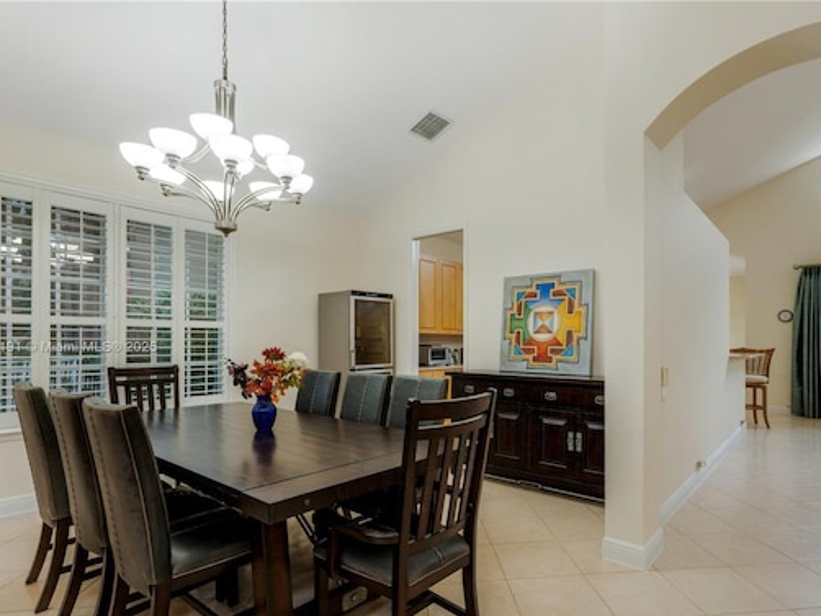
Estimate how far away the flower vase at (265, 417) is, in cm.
246.5
